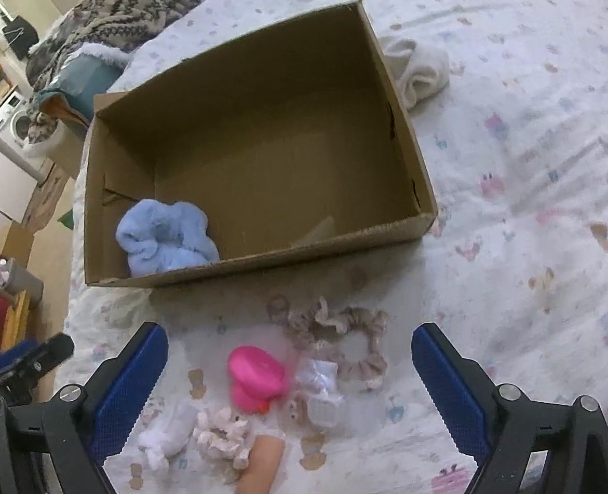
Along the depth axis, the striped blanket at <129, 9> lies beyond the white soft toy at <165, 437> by 40cm.
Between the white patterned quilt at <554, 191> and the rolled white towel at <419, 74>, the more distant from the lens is the rolled white towel.
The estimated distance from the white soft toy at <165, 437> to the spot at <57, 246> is 179cm.
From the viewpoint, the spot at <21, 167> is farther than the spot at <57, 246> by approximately 43cm.
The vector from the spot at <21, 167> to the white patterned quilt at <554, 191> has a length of 316cm.
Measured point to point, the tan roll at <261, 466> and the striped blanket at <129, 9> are 103cm apart.
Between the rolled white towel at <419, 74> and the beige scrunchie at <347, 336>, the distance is 26cm.
